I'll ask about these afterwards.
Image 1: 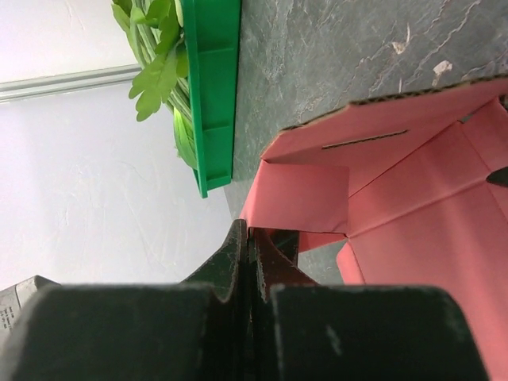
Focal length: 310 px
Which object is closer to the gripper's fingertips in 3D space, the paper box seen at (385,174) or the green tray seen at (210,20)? The paper box.
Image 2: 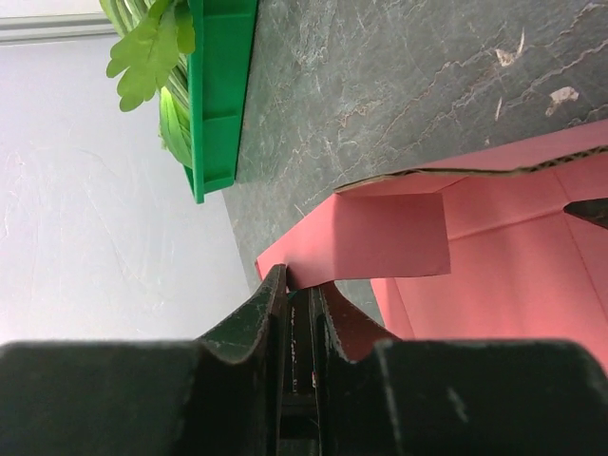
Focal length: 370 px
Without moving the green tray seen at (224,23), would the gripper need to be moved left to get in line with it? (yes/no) Yes.
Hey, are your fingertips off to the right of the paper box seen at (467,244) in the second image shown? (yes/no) No.
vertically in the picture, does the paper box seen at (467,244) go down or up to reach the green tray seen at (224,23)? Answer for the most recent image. Up.
